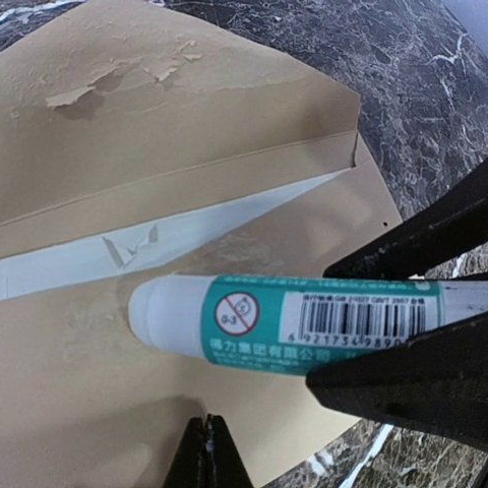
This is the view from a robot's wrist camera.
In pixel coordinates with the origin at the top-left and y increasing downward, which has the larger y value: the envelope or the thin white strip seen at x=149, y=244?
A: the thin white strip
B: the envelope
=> A
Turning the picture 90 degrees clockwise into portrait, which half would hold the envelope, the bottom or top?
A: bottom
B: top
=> B
